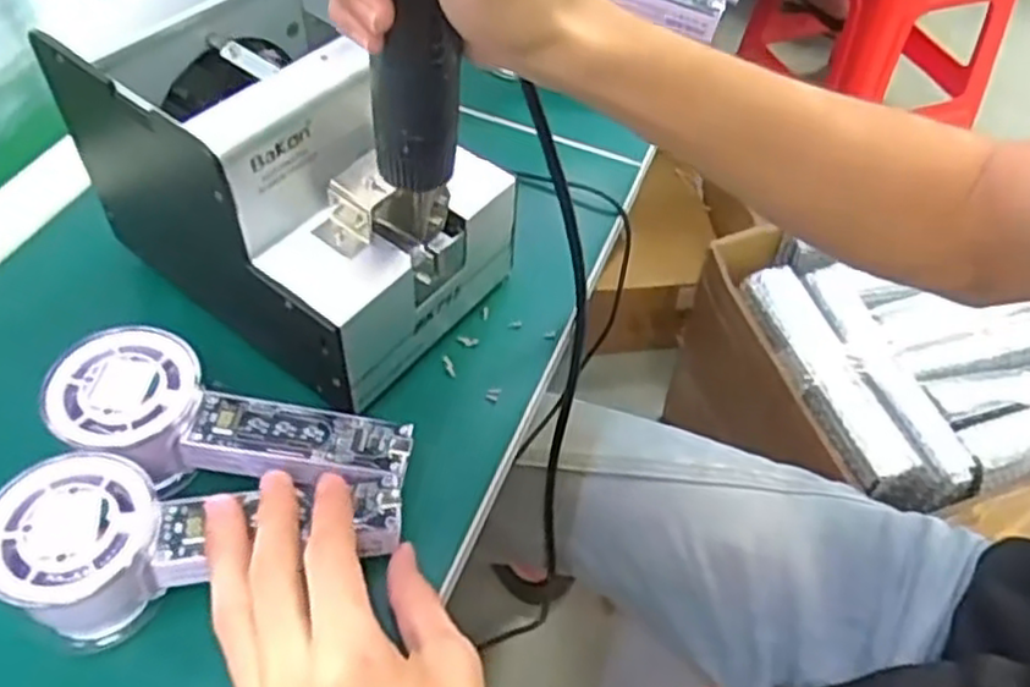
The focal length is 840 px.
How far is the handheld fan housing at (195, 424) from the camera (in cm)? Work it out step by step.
Edge pixels: (60, 357), (396, 487)
Physical size ≈ 15.8 cm
Size in the image = √((396 - 60)² + (487 - 357)²) = 360 px
Depth = focal length · physical size / size in the image = 840 · 15.8 / 360 = 36.9 cm
